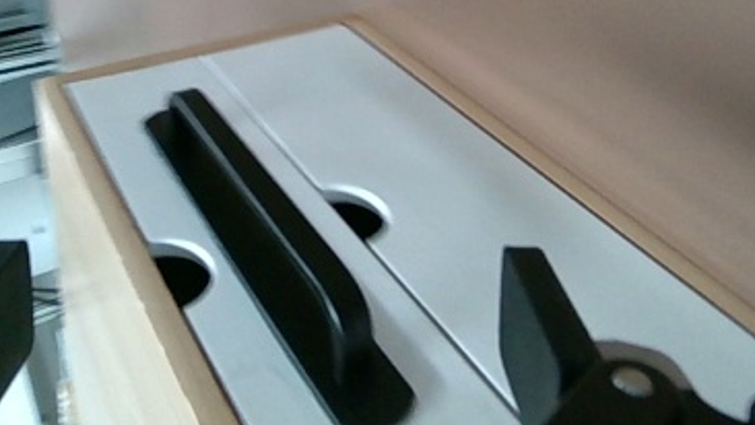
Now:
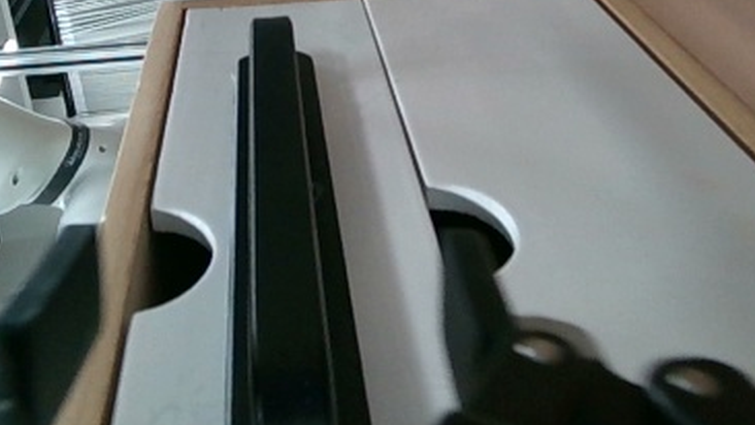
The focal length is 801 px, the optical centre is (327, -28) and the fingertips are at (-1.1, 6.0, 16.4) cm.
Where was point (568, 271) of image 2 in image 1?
[426, 226]
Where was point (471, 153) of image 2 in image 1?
[337, 162]
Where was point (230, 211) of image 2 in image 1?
[203, 233]
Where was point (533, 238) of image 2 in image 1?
[396, 209]
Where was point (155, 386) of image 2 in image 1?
[228, 343]
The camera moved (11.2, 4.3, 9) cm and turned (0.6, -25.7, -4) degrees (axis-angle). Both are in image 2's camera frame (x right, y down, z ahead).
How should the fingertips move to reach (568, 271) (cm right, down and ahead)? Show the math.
Same point in image 1: (426, 226)
Lens distortion: small
Without the rotation = (426, 226) rotated by (-0.6, 25.7, 4) degrees = (819, 302)
Disparity in x = 819 − 568 = 251 px
Pixels from centre = 819 − 327 = 492 px
Depth = (focal length × move right − pixels from centre × move ahead) ÷ disparity = (801 × 11.2 − 492 × 9) ÷ 251 = (8971.2 − 4428) ÷ 251 = 4543.2 ÷ 251 = 18.1 cm
Right of the camera = (x − centre x) × depth ÷ focal length = (568 − 327) × 18.1 ÷ 801 = 5.4 cm
Down from the camera = (y − centre y) × depth ÷ focal length = (271 − (-28)) × 18.1 ÷ 801 = 6.8 cm
Offset = (right, down, depth) − fingertips = (5.4, 6.8, 18.1) − (-1.1, 6.0, 16.4) = (6.5, 0.8, 1.7) cm
If I closed now, would that point be between the fingertips? no
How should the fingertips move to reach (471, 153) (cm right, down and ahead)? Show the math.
Same point in image 1: (337, 162)
Lens distortion: small
Without the rotation = (337, 162) rotated by (-0.6, 25.7, 4) degrees = (709, 207)
Disparity in x = 709 − 471 = 238 px
Pixels from centre = 709 − 327 = 382 px
Depth = (focal length × move right − pixels from centre × move ahead) ÷ disparity = (801 × 11.2 − 382 × 9) ÷ 238 = (8971.2 − 3438) ÷ 238 = 5533.2 ÷ 238 = 23.2 cm
Right of the camera = (x − centre x) × depth ÷ focal length = (471 − 327) × 23.2 ÷ 801 = 4.2 cm
Down from the camera = (y − centre y) × depth ÷ focal length = (153 − (-28)) × 23.2 ÷ 801 = 5.2 cm
Offset = (right, down, depth) − fingertips = (4.2, 5.2, 23.2) − (-1.1, 6.0, 16.4) = (5.3, -0.8, 6.8) cm
If I closed now, would that point be between the fingertips? no
